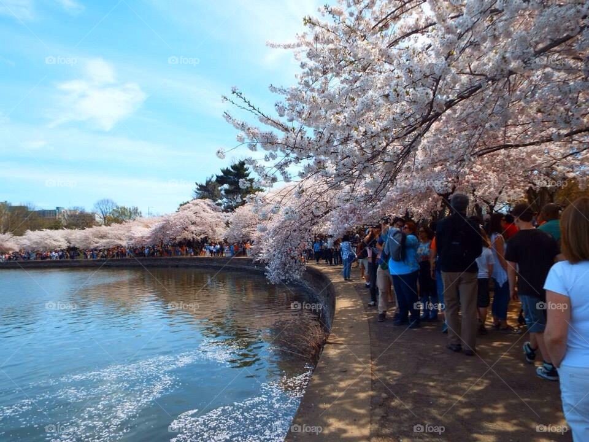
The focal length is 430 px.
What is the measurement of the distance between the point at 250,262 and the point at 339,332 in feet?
82.1

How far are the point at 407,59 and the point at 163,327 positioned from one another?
31.5ft

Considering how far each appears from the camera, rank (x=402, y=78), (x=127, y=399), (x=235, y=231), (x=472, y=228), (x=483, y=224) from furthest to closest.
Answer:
1. (x=235, y=231)
2. (x=483, y=224)
3. (x=127, y=399)
4. (x=472, y=228)
5. (x=402, y=78)

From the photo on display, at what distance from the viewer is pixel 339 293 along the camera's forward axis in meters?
9.98

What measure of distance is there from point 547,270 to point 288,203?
4346mm

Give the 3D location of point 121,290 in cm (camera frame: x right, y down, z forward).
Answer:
(-849, 339, 2100)

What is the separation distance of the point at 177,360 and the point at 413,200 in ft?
21.3

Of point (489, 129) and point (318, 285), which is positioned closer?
point (489, 129)

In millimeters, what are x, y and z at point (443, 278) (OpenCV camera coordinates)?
(1681, 648, 4828)

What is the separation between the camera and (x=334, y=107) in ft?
17.4

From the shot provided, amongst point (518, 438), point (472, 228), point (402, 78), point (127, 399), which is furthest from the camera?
point (127, 399)

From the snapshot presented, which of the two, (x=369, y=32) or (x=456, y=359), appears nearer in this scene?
(x=456, y=359)

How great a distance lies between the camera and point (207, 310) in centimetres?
1358

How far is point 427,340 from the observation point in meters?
5.30

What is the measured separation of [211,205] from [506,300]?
43718mm

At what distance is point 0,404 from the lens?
259 inches

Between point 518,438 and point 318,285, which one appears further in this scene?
point 318,285

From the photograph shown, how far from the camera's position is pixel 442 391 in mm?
3617

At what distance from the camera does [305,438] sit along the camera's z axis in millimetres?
2936

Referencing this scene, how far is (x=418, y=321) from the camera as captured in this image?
6285mm

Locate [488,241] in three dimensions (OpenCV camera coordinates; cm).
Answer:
(253, 27, 558)

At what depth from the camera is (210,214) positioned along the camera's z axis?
4456cm

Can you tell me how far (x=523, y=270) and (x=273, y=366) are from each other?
4.81m
